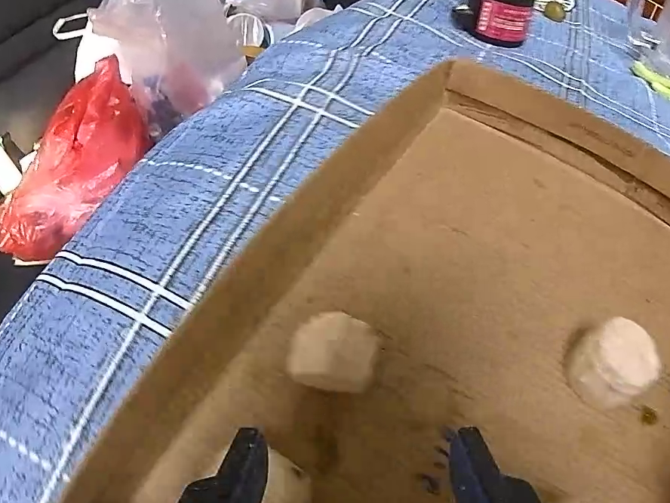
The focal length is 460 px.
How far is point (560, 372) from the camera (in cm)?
18.4
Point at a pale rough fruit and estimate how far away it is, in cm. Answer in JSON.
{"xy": [333, 348], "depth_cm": 15.4}
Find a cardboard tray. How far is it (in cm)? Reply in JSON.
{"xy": [484, 218], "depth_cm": 22.4}
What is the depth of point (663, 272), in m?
0.22
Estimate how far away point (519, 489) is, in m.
0.09
